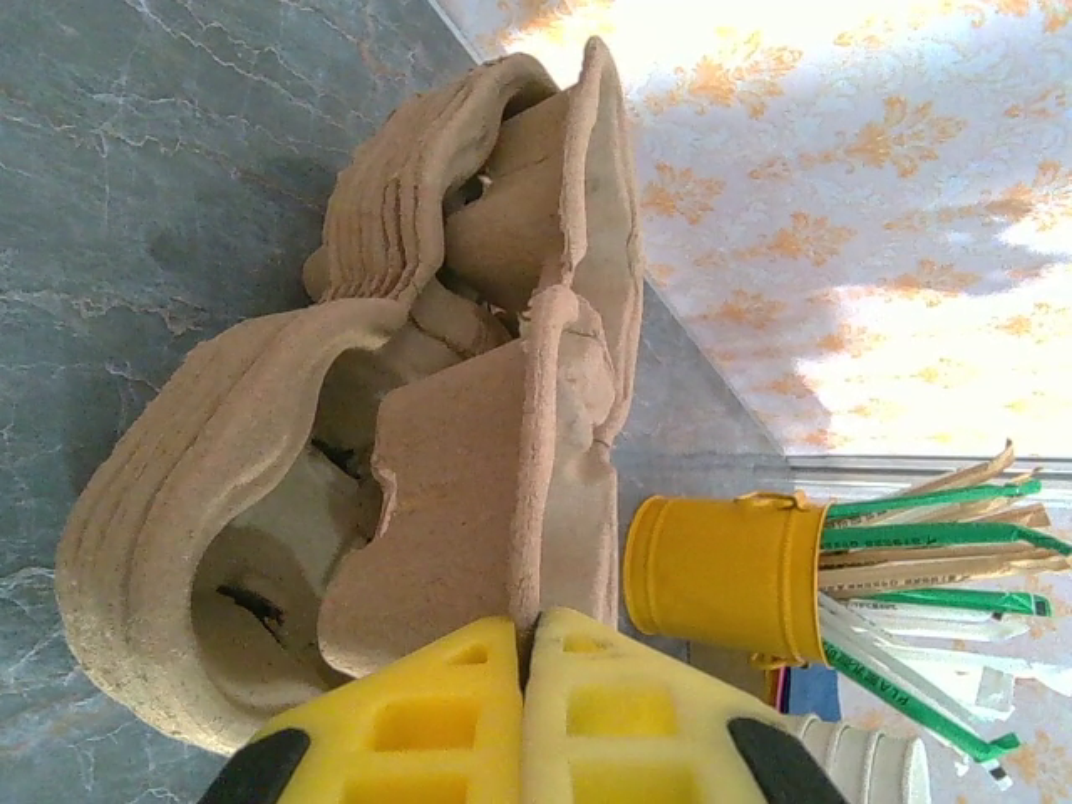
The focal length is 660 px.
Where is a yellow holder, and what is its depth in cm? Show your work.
Location: (721, 570)
Edges: (723, 646), (726, 502)
Span in pixels = √((726 − 723)² + (646 − 502)²) = 144 px
Real span ≈ 8.6 cm
Depth = focal length × real span ÷ span in pixels = 660 × 8.6 ÷ 144 = 39.4 cm
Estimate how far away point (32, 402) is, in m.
0.165
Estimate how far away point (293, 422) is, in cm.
13.5
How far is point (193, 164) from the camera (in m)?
0.200
